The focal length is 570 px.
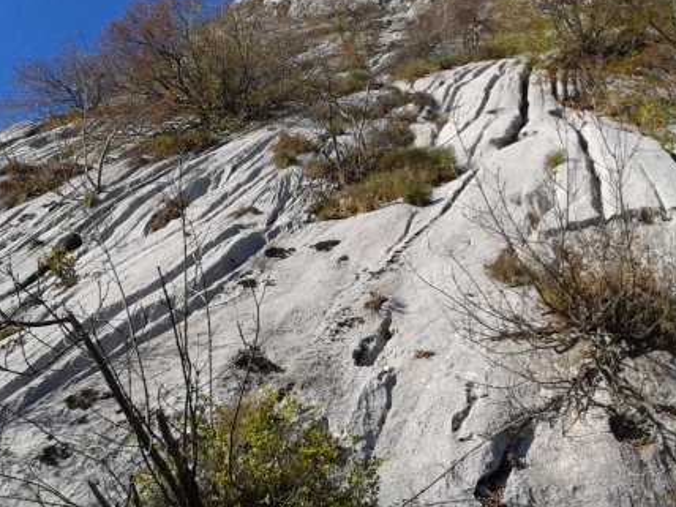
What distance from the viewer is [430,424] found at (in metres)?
3.87

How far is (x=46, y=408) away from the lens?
4.60 metres

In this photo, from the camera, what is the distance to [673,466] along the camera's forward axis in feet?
10.5

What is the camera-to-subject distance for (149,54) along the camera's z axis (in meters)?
11.5

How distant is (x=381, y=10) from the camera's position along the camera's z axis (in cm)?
2041

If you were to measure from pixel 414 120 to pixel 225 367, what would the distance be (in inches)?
250

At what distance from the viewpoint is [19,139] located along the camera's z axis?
13440mm

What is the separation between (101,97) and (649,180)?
12.1 metres

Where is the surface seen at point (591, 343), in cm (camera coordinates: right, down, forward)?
(169, 60, 382)

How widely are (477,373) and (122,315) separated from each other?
11.7ft

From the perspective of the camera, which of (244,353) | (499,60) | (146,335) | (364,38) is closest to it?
(244,353)

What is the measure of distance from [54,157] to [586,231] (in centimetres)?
1036

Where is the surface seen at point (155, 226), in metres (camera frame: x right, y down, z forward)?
(-2.47, -0.37, 7.80)

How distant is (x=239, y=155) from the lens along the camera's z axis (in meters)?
9.19

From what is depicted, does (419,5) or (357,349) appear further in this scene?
(419,5)

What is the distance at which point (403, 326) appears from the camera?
483cm

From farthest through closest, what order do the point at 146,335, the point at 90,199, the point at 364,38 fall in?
1. the point at 364,38
2. the point at 90,199
3. the point at 146,335

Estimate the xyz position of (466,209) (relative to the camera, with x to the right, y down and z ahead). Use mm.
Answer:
(1362, -471, 6024)

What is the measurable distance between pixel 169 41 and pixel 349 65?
4.67 m

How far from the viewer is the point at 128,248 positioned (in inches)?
291

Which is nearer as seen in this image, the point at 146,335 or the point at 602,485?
the point at 602,485

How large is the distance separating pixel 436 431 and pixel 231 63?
29.9 ft
